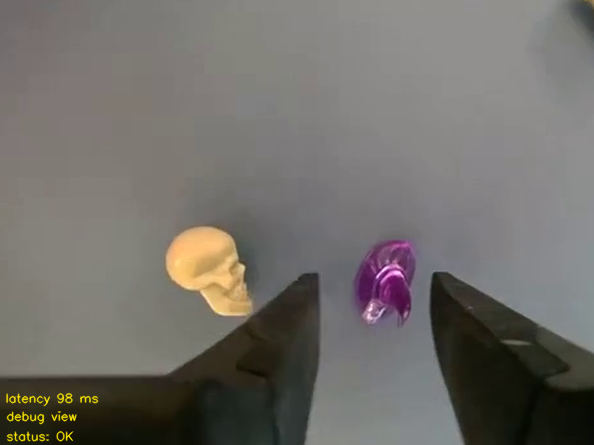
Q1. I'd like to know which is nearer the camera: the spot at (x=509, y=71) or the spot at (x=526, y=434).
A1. The spot at (x=526, y=434)

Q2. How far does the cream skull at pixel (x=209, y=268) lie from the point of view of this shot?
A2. 9.7 centimeters

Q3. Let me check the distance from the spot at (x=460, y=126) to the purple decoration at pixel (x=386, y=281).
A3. 4.5 centimeters

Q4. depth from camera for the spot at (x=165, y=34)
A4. 10.2 centimeters

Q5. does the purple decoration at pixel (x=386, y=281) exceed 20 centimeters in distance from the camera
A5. No

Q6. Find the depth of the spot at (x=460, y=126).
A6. 10.6 centimeters

